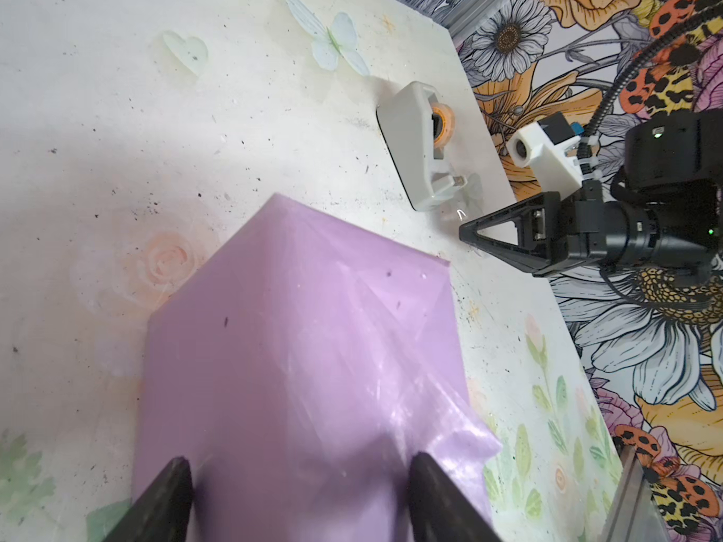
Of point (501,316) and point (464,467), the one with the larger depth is point (501,316).
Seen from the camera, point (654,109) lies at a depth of 57.2 cm.
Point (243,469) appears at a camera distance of 7.9 cm.
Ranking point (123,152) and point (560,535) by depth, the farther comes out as point (560,535).
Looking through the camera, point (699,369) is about 58.6 cm away.
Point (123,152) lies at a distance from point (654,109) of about 67.5 cm.
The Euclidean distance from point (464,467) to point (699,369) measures 65.7 cm.
